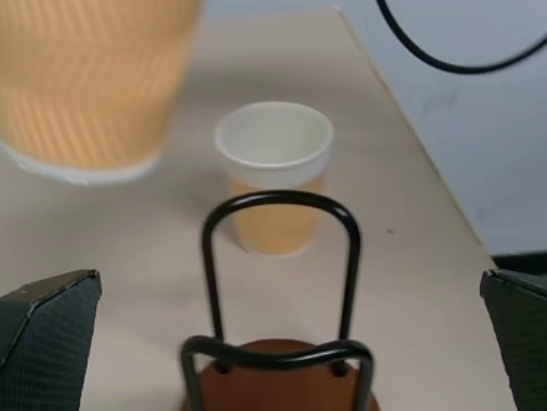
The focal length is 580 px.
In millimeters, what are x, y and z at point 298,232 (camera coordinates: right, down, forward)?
(16, 18, 387)

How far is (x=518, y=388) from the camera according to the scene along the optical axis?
0.305 ft

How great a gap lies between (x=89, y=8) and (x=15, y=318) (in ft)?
0.43

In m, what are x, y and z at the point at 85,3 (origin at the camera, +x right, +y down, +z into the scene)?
(-0.058, -0.062, 0.176)

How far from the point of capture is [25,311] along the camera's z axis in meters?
0.07

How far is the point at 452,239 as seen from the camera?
0.41m

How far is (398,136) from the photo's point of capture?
0.50 m

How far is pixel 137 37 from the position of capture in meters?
0.19

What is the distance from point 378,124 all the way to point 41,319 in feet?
1.51

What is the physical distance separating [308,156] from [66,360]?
27.0cm

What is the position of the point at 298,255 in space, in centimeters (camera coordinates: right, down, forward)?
(1.6, 3.5, 39.6)

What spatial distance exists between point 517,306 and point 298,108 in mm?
289

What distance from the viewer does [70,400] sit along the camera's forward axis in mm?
83

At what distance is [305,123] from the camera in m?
0.37

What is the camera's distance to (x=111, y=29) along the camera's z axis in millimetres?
183

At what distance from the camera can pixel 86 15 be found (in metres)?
0.18
